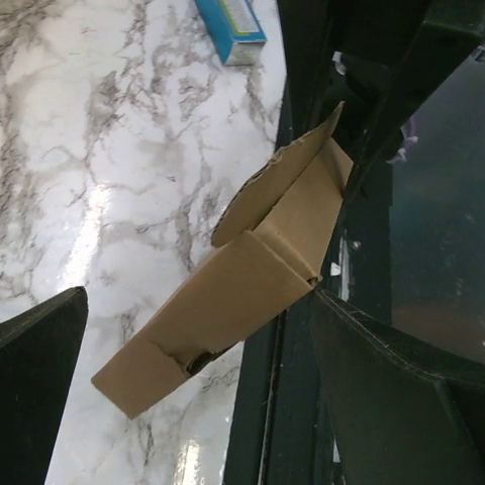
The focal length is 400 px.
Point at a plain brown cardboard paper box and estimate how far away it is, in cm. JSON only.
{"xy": [272, 236], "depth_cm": 14.1}
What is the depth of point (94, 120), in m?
0.426
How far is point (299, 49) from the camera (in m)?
0.173
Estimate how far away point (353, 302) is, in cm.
42.4
